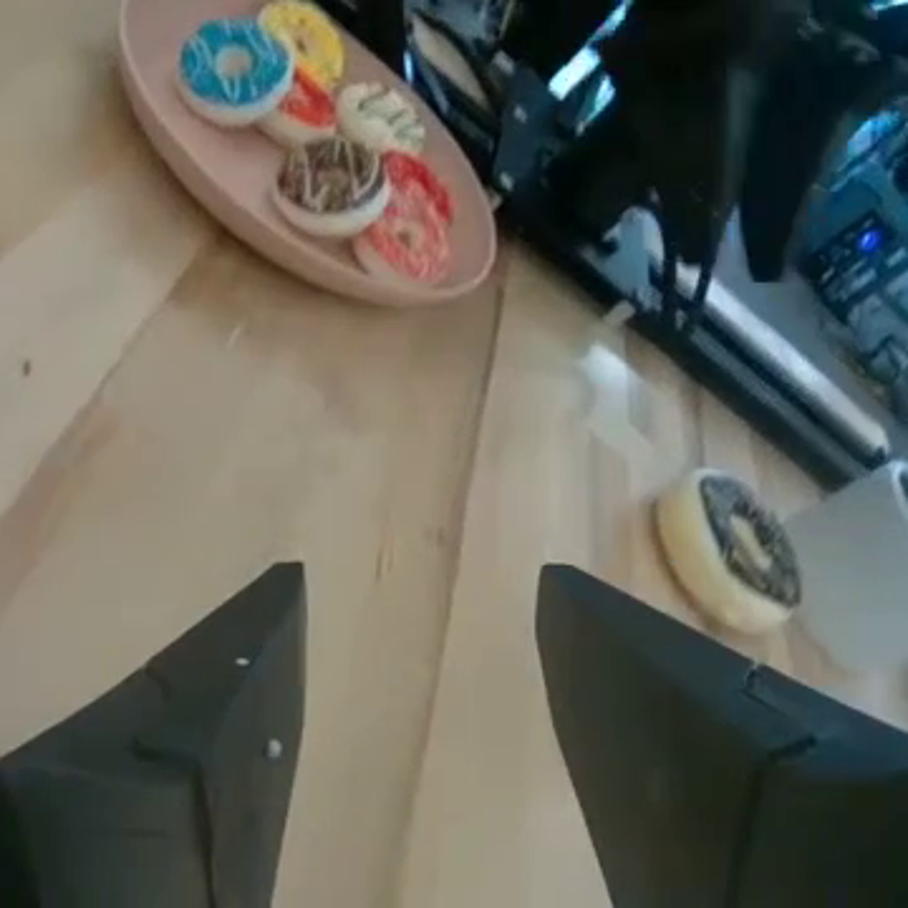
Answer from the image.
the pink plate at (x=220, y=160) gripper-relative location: left 6.9 centimeters, up 5.2 centimeters, forward 26.4 centimeters
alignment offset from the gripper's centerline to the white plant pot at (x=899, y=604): right 25.8 centimeters, down 15.6 centimeters
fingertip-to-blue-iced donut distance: 30.9 centimeters
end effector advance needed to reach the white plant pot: 26.1 centimeters
